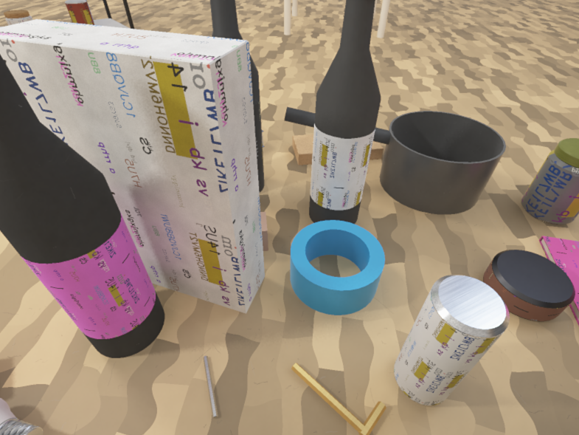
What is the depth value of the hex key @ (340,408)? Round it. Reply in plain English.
It's 0.30 m away.
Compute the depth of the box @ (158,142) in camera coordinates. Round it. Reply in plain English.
0.25 m from the camera.
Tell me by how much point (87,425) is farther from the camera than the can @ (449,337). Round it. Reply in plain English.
Point (87,425) is farther by 0.06 m.
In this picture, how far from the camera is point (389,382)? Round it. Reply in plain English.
Point (389,382) sits about 0.32 m away.
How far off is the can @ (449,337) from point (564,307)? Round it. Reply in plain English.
0.22 m or so.
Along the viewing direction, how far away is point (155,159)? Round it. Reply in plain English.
About 0.26 m from the camera.
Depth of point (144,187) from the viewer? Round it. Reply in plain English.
It's roughly 0.29 m from the lens.
